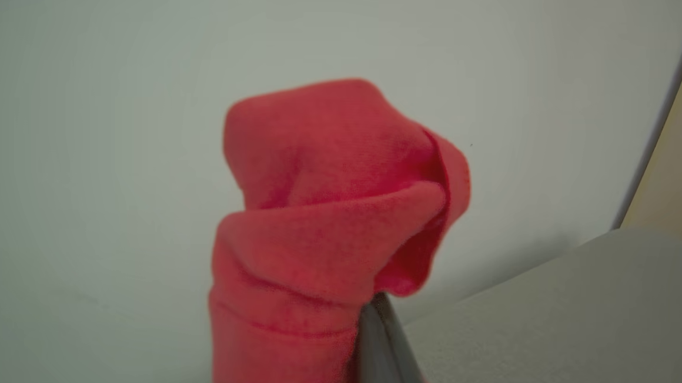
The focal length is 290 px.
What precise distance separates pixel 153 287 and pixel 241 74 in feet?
0.74

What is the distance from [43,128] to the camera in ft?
0.70

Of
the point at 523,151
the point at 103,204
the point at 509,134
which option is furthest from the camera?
the point at 523,151

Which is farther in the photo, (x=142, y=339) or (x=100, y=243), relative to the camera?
(x=142, y=339)

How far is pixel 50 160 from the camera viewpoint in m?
0.22

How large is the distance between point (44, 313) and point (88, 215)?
0.11 metres

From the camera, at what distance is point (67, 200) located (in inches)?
9.12

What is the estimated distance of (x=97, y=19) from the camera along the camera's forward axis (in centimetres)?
20.9

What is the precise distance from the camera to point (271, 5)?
0.25m

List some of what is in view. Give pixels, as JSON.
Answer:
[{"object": "seat", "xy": [553, 313]}, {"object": "bunched red garment", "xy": [336, 219]}]

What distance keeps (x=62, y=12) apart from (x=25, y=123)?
0.280ft

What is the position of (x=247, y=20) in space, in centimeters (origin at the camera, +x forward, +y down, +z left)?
(24.8, -14.2, 7.8)

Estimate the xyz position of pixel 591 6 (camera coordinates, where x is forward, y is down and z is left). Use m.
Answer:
(0.483, -0.312, -0.422)

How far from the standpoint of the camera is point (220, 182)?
0.912 ft

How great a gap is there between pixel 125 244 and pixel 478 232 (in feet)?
1.78

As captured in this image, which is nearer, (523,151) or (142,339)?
(142,339)

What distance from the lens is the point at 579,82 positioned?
20.89 inches

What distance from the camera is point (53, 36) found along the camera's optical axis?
20.1 cm
